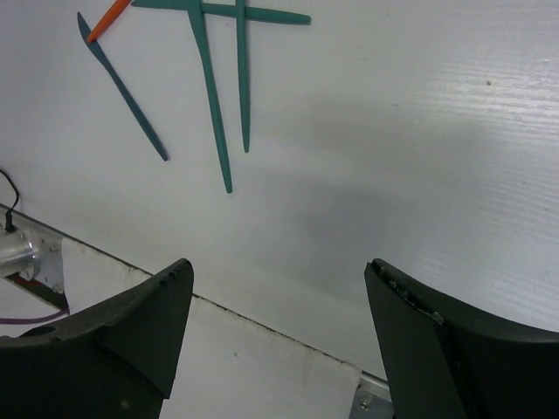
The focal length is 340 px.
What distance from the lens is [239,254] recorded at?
0.324 meters

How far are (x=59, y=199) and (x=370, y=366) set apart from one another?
16.60 inches

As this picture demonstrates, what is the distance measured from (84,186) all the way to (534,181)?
445 mm

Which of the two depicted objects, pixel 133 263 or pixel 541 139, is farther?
pixel 133 263

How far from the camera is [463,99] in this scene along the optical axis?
0.214 metres

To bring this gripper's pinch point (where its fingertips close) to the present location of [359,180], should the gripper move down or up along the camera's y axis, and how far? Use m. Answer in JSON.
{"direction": "up", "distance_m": 0.047}

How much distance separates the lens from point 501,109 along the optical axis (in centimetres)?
20.6

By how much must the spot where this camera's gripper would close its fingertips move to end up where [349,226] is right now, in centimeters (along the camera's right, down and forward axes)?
(5.3, -1.2, 11.9)

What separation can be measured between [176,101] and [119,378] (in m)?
0.284

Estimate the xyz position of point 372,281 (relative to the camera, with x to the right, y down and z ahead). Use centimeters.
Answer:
(3.6, 2.8, 14.0)

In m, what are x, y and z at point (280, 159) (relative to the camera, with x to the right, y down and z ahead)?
(-0.002, -0.043, 0.282)

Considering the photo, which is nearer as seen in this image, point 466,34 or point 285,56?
point 466,34

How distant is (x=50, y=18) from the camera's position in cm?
37.6

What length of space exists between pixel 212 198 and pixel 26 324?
0.471m

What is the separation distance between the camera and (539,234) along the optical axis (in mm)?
211

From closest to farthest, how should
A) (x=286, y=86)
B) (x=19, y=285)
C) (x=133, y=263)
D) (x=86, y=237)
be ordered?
(x=286, y=86) → (x=133, y=263) → (x=86, y=237) → (x=19, y=285)

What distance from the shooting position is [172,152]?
13.19 inches

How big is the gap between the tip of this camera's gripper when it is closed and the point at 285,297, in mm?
171

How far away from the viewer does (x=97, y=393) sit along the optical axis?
7.1 centimetres

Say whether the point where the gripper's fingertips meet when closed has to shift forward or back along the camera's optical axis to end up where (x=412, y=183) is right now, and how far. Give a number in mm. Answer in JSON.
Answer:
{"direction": "forward", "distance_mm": 91}

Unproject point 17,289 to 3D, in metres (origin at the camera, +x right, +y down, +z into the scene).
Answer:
(-0.429, 0.125, 0.548)

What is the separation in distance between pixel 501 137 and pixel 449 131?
30 millimetres

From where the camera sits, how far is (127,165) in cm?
36.8

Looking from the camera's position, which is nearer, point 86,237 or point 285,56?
point 285,56

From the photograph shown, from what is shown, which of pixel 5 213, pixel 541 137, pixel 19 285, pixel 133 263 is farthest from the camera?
pixel 19 285

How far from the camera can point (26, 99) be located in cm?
43.0

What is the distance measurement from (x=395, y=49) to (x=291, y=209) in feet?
0.459
